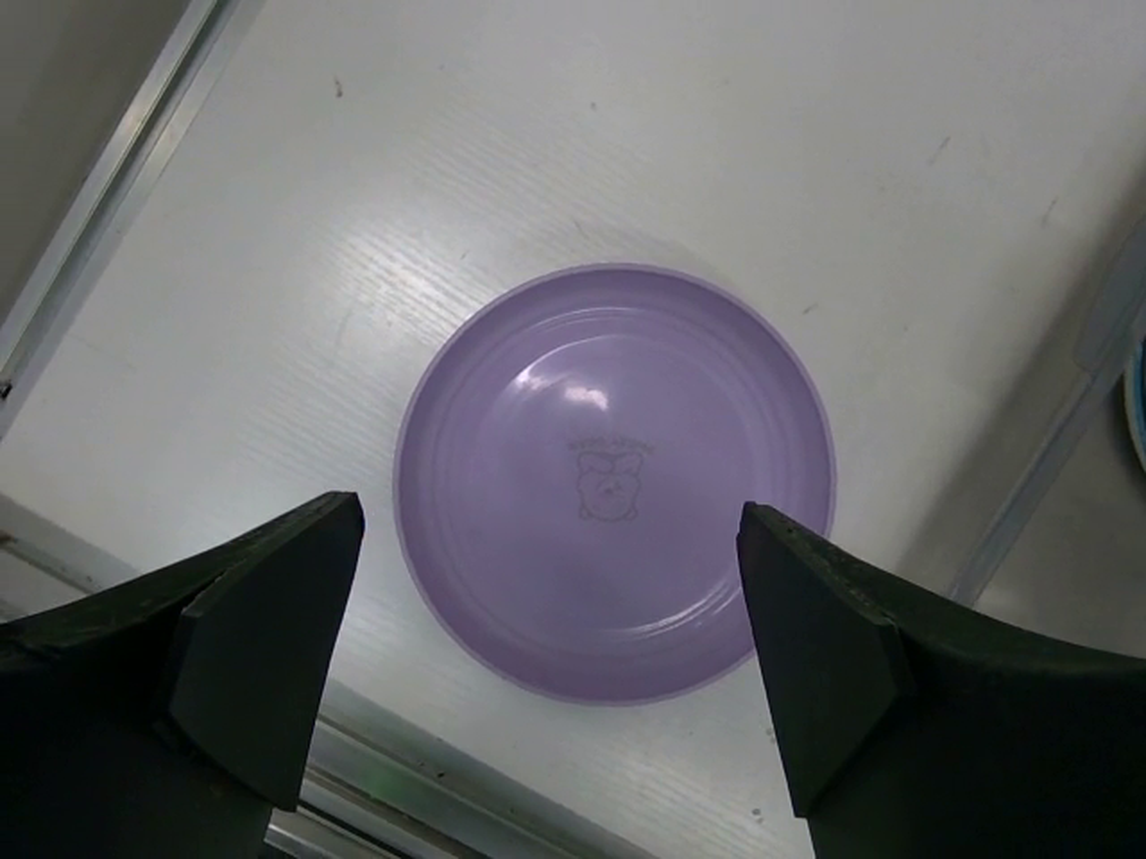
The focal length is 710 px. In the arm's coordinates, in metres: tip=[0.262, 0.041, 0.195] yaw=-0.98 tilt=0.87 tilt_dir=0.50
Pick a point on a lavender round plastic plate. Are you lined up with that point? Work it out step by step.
Lavender round plastic plate: at (595, 428)
Spot straight below the gripper: (524, 465)
Gap right in the image ~ 0.033 m
Gap up in the image ~ 0.017 m
Image right, in the arm's axes = (cos(yaw), sin(yaw)) = (cos(-0.98), sin(-0.98)) = (0.557, -0.830)
Image up, in the arm's axes = (-sin(yaw), cos(yaw)) = (0.830, 0.557)
Move = gap right * image right + gap up * image up = 0.033 * (0.557, -0.830) + 0.017 * (0.830, 0.557) = (0.032, -0.018) m
New position = tip + move = (0.262, 0.041) + (0.032, -0.018) = (0.294, 0.023) m
Length of the move = sqrt(0.032**2 + (-0.018)**2) = 0.037 m
Lined up (within 0.02 m)? 0.037 >= 0.02, so no
